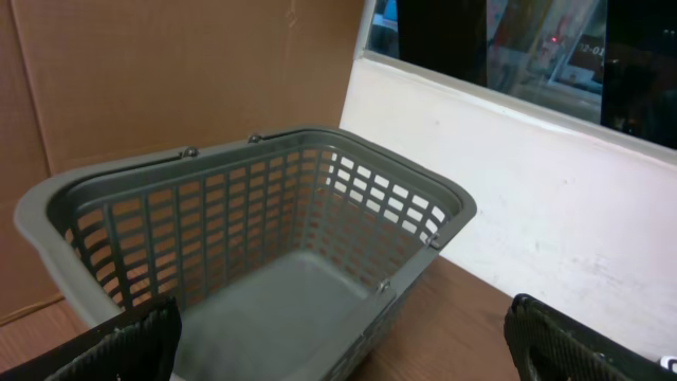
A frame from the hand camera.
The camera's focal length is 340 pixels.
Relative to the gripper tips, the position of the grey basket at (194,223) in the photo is higher.
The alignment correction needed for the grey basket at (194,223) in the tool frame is 19.0 centimeters to the left and 16.0 centimeters down.
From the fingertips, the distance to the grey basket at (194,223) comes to 39.5 centimeters.
